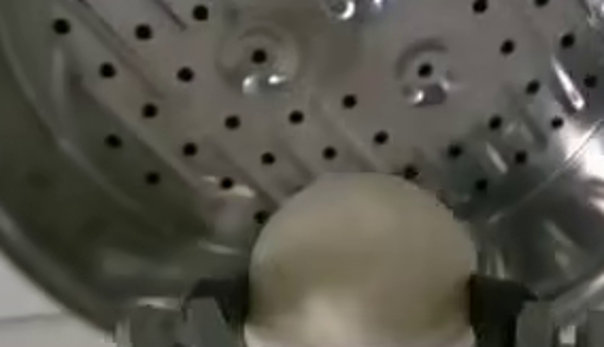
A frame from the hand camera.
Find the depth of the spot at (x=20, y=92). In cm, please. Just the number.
28.1

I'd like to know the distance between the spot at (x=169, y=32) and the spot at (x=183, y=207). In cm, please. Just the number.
8.6

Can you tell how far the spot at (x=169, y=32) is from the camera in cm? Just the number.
28.2

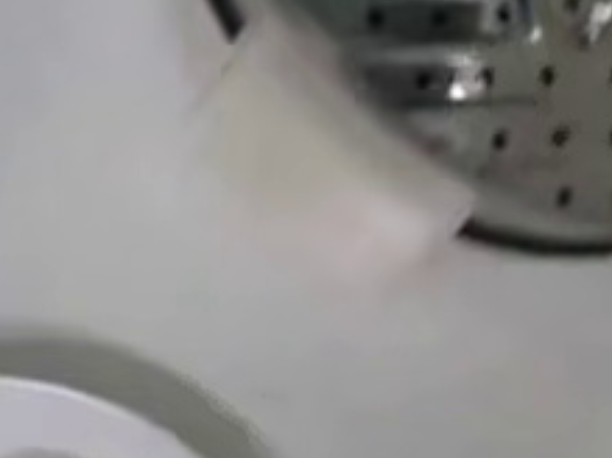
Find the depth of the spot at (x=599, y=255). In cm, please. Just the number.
48.8

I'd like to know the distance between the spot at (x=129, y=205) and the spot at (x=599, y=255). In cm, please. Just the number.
24.7

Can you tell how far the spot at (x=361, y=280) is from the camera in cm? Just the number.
47.0

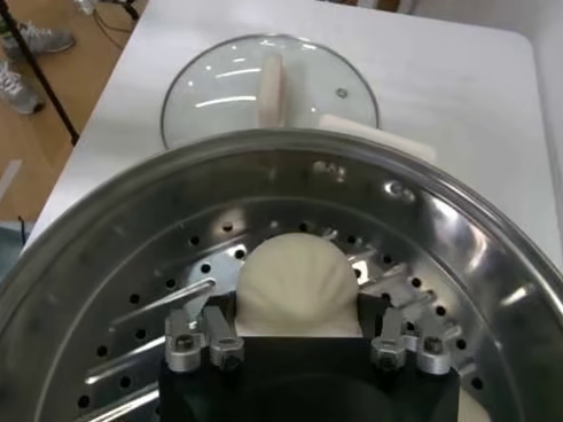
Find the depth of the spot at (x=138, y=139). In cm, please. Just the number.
48.0

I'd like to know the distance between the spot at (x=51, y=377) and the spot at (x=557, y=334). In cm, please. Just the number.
27.4

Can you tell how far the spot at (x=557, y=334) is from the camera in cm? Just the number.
18.6

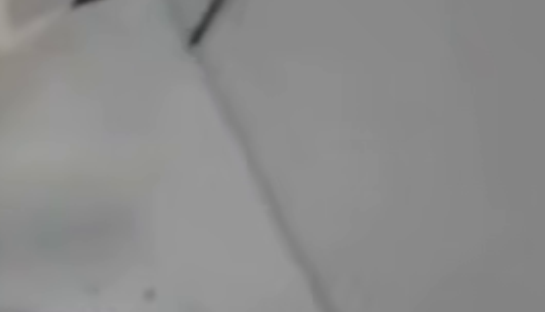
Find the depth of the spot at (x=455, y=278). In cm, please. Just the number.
47.4

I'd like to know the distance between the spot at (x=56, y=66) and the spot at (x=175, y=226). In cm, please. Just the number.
13.9

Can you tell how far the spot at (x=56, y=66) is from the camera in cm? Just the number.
45.6

